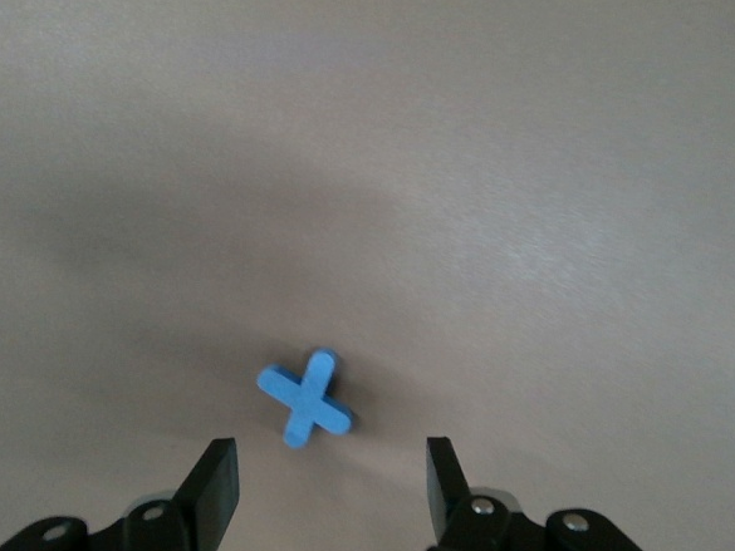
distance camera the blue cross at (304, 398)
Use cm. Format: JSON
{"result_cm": 17.5}
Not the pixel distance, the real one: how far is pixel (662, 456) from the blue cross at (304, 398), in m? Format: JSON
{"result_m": 0.144}
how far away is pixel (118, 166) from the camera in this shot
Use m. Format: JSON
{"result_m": 0.170}
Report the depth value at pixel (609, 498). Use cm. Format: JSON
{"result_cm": 19.4}
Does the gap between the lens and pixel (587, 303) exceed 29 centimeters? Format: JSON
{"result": false}
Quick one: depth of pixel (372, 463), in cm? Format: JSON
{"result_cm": 18.8}
